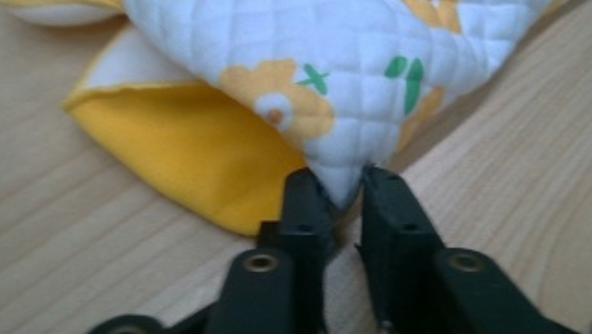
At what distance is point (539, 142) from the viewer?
0.133 m

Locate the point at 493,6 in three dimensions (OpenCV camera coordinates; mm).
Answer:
(64, -52, 129)

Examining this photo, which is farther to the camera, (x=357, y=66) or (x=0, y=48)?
(x=0, y=48)

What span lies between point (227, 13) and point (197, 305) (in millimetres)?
78

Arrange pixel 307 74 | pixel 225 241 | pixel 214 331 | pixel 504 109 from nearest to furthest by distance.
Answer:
1. pixel 214 331
2. pixel 307 74
3. pixel 225 241
4. pixel 504 109

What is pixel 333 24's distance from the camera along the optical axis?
0.329ft

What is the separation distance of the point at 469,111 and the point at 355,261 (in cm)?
7.1

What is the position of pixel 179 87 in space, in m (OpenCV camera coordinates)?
(-0.034, -0.023, 0.117)

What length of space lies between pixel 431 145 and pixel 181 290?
90 mm

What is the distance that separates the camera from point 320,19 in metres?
0.101

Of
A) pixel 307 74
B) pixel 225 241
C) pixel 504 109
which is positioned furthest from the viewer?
pixel 504 109

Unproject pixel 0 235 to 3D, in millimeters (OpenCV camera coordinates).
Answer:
(-87, 20, 117)

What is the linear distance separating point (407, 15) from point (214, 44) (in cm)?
5.0

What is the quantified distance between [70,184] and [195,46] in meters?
0.061

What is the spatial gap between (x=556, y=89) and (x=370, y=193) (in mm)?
105

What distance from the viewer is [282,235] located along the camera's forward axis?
0.235 feet

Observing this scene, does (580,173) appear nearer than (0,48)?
Yes

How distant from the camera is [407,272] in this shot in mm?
74

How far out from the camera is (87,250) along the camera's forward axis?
0.376 feet

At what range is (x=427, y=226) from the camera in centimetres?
7.3

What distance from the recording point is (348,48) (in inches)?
3.83

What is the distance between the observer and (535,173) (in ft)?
0.417

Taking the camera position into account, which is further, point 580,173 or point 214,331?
point 580,173
